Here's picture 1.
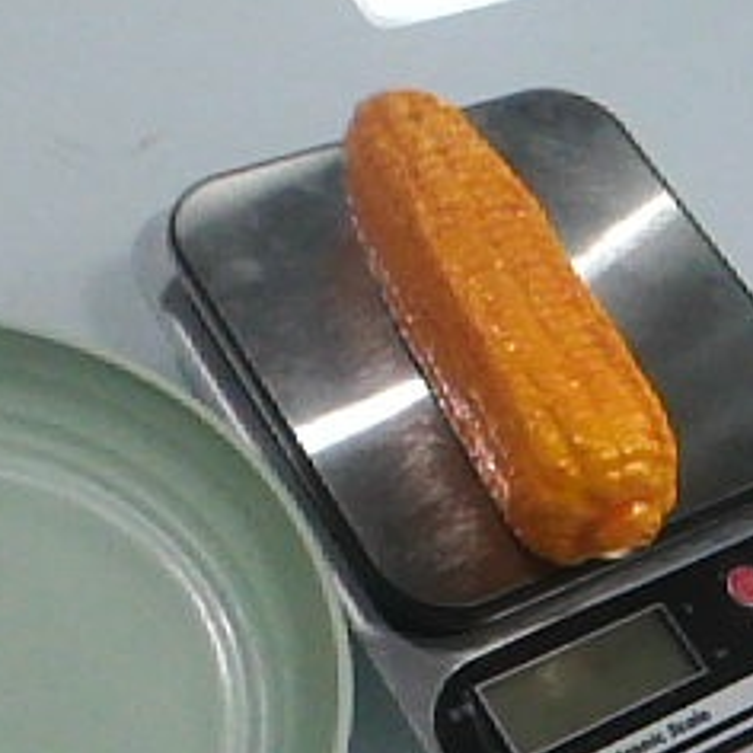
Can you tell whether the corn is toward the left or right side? right
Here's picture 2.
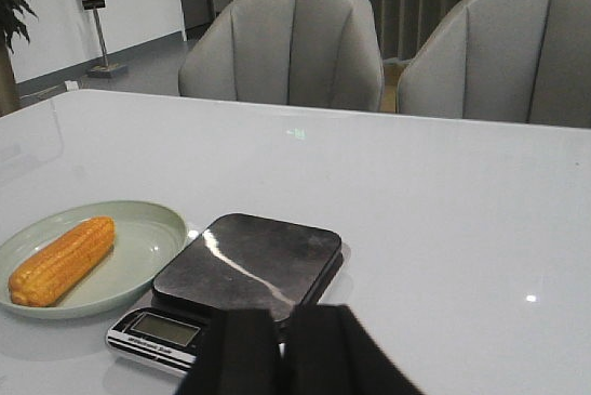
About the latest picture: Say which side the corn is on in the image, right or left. left
